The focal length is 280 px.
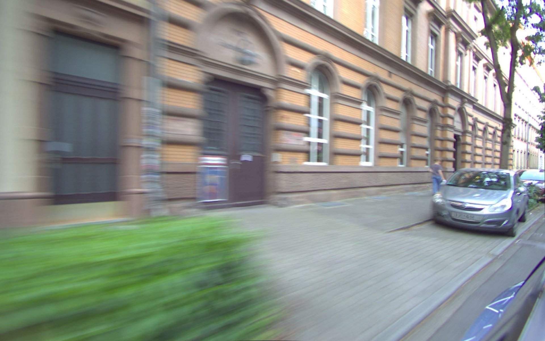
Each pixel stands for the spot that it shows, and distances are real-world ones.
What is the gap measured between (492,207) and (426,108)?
32.9 feet

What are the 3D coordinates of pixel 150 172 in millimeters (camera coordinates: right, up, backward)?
(-2410, -92, -5726)

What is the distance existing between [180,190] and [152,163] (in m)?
0.84

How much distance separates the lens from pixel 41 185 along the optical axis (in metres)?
4.68

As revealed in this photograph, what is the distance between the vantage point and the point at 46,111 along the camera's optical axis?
485 cm

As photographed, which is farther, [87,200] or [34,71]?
[87,200]

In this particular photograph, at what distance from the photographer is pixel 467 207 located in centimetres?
638

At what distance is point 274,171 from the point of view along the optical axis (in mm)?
8291

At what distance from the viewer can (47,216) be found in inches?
193

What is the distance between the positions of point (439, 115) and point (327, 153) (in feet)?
32.8

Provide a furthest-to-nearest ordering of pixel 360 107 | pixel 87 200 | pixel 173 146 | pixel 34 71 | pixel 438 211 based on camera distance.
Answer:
1. pixel 360 107
2. pixel 438 211
3. pixel 173 146
4. pixel 87 200
5. pixel 34 71

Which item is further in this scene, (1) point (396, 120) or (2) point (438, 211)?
(1) point (396, 120)

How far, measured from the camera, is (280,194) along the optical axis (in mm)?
8125

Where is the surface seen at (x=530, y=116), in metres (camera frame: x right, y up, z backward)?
(33.56, 6.30, -36.17)

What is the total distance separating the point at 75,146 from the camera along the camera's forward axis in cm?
516

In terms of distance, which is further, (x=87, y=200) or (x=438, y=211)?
(x=438, y=211)

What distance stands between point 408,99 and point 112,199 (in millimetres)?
13440

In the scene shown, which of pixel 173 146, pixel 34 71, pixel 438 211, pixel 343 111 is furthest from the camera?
pixel 343 111

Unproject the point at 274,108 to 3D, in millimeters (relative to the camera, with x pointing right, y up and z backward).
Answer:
(167, 1660, -8290)

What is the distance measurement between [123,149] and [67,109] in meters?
1.12

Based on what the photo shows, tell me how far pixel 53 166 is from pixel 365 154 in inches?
414

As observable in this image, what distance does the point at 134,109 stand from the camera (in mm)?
5565

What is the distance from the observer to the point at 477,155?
21.3 meters
